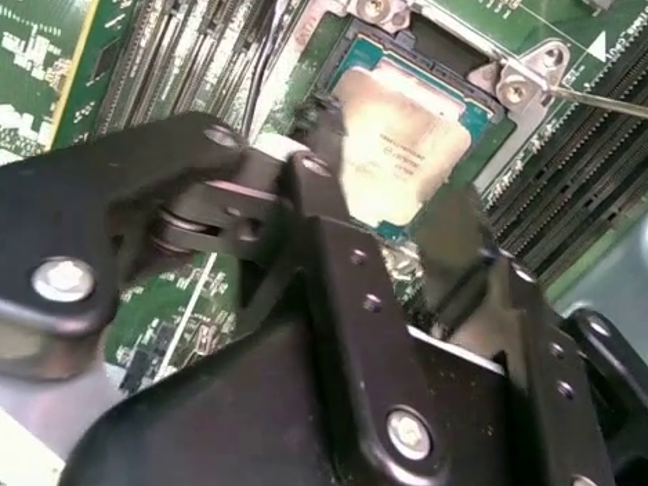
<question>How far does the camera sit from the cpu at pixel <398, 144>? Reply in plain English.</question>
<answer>The depth of the cpu at pixel <398, 144> is 15.8 centimetres.</answer>
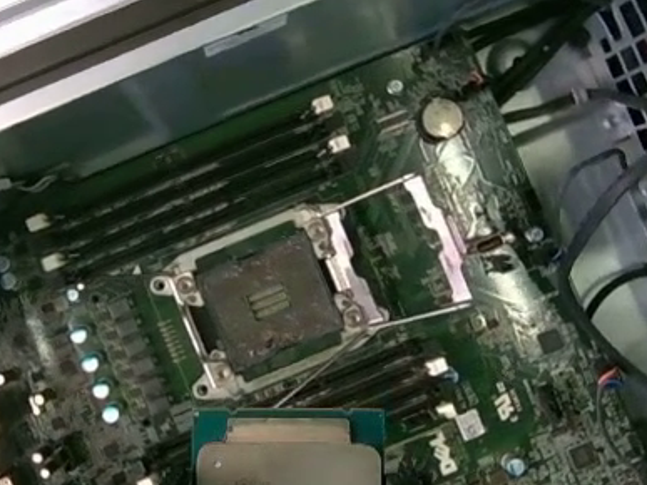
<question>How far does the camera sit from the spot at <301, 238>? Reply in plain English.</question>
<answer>The depth of the spot at <301, 238> is 32.7 centimetres.</answer>
